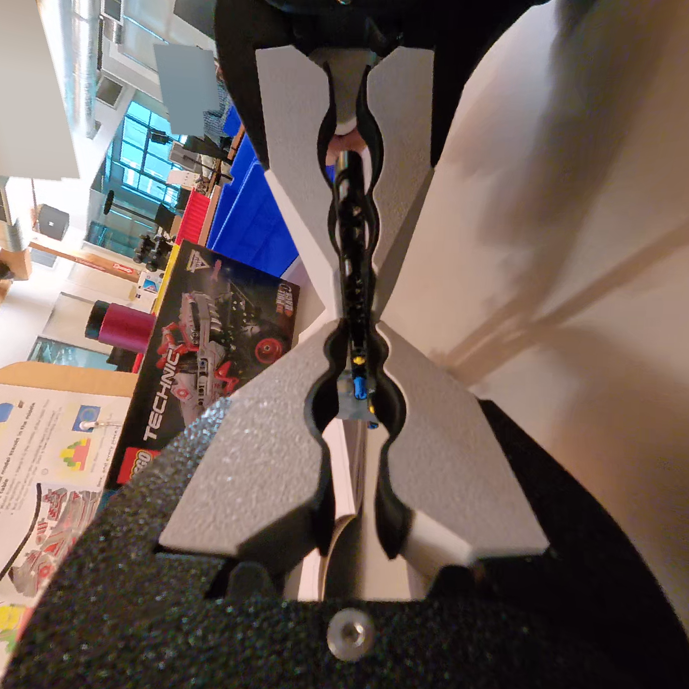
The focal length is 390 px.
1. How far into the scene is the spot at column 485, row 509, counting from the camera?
Roughly 0.068 metres.
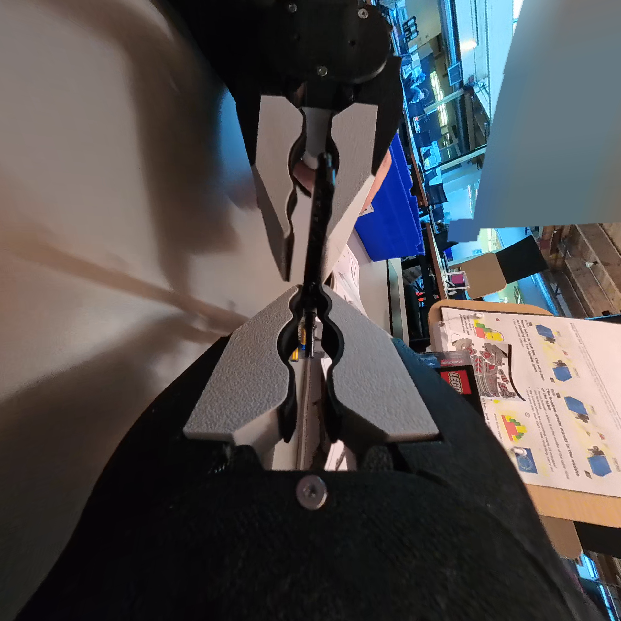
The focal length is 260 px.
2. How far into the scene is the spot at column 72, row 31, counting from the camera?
Roughly 0.134 metres.
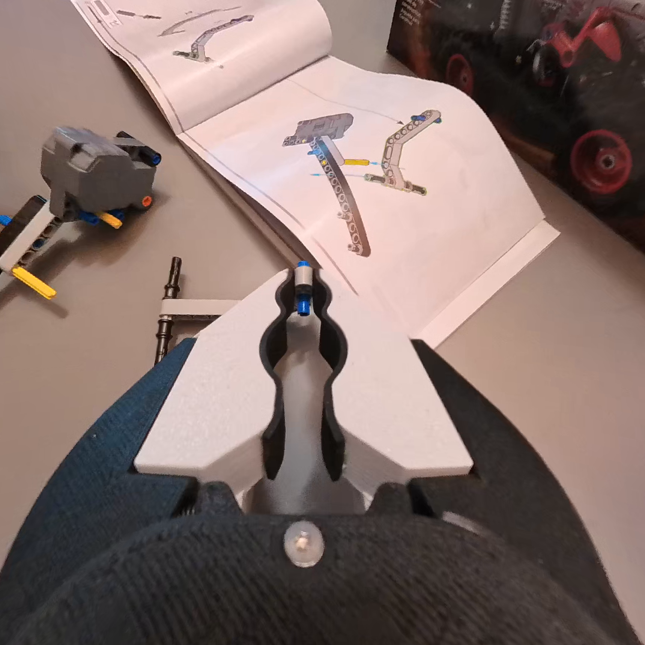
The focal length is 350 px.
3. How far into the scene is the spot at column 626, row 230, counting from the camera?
Roughly 0.196 metres.
